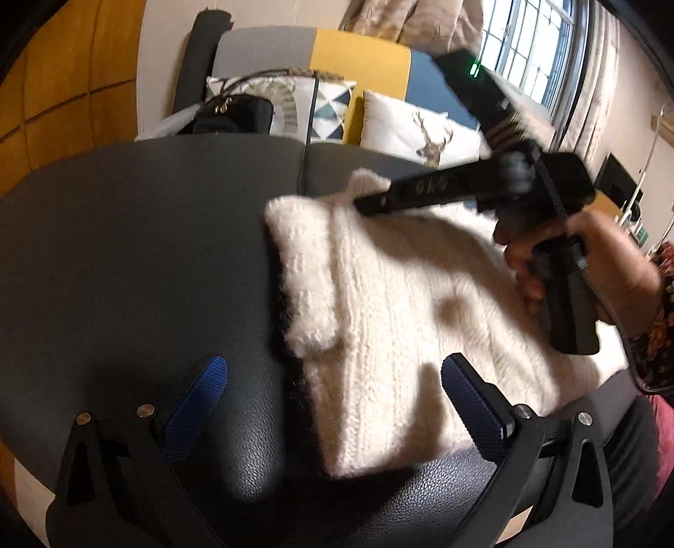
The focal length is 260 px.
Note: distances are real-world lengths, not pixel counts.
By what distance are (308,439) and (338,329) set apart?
5.7cm

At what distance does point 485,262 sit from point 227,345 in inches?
7.05

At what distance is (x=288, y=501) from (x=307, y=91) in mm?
908

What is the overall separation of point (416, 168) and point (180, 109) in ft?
3.19

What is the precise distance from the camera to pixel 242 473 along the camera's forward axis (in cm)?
9.1

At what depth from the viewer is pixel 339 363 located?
11.4cm

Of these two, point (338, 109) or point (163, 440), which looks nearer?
point (163, 440)

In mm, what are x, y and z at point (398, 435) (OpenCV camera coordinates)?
(29, 66, 95)

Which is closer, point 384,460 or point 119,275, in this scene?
point 384,460

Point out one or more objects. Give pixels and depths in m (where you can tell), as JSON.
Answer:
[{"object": "deer cushion", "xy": [421, 131], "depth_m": 0.753}, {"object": "cream knit sweater", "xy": [400, 316], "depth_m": 0.130}, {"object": "black bag", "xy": [236, 114], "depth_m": 0.600}, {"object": "window", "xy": [535, 47]}]

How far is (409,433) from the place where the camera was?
0.315 ft

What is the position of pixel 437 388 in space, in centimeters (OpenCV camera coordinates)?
(5.0, 5.1, 10.9)

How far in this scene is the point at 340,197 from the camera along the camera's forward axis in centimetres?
21.8

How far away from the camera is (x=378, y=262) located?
15.2cm

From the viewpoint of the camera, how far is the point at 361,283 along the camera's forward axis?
139 mm

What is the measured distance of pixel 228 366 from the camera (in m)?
0.13

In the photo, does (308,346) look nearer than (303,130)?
Yes

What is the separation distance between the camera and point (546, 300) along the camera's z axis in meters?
0.12
